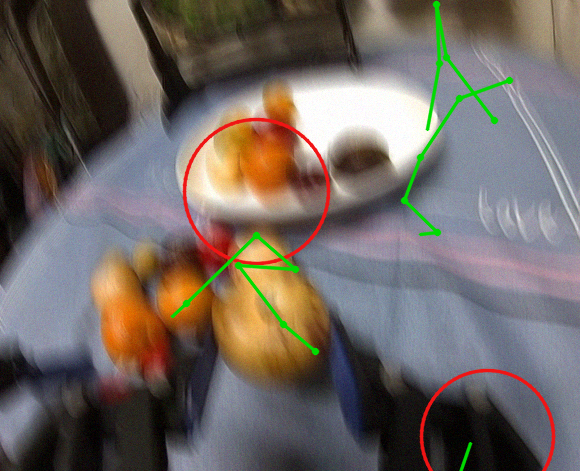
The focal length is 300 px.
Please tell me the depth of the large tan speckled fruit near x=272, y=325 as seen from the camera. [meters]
0.099
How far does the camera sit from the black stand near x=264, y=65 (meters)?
0.437
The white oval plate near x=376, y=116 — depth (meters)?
0.284
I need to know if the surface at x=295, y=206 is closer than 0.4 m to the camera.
Yes.
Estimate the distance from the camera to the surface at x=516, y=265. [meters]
0.142
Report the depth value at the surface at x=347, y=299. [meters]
0.168
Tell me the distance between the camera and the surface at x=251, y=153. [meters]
0.228
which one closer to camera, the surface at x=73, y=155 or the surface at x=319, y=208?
surface at x=319, y=208
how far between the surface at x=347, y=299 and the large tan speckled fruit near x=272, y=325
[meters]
0.080
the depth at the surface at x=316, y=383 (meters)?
0.141
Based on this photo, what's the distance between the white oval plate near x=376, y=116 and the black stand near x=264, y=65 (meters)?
0.259
